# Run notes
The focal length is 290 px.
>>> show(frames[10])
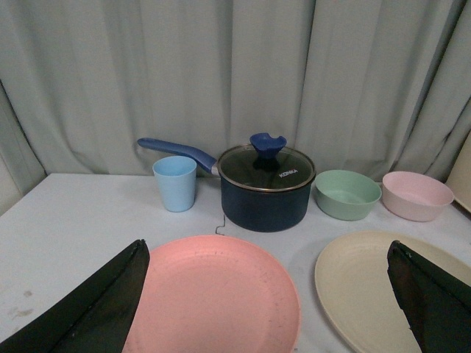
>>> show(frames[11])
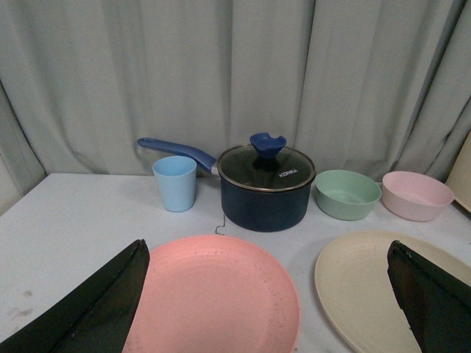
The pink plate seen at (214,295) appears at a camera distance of 38.5 cm.
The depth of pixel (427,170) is 62.9 cm.
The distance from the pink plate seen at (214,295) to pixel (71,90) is 44.6 cm.
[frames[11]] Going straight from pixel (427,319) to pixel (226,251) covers 37.2 cm.
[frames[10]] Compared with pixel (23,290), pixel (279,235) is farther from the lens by 10.5 cm.
